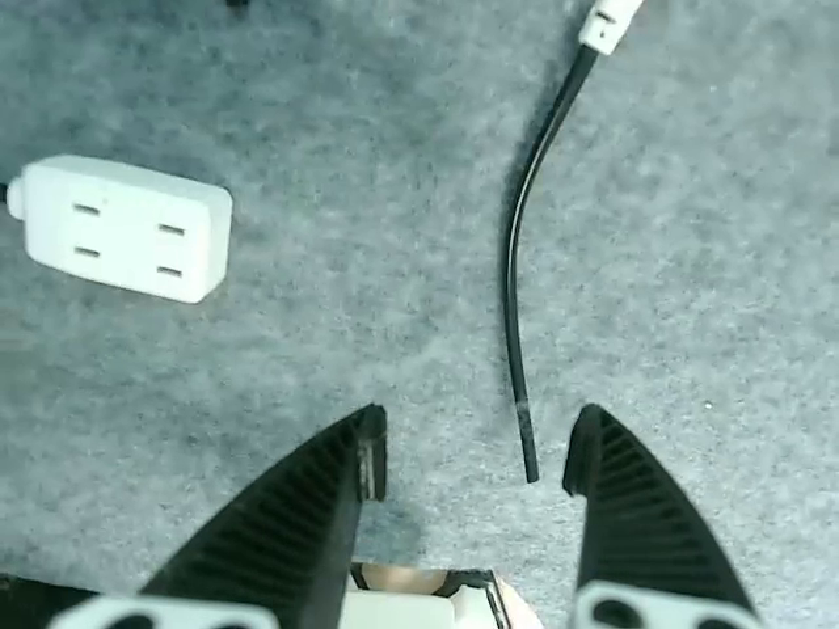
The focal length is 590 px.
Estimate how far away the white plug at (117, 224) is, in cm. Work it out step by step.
Actual span ≈ 3.2 cm
Edge pixels: (104, 283), (131, 166)
Span in the image = √((131 − 104)² + (283 − 166)²) = 120 px
Depth = focal length × actual span ÷ span in the image = 590 × 3.2 ÷ 120 = 15.7 cm
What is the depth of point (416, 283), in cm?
17.8
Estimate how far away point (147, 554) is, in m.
0.224
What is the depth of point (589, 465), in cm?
10.7
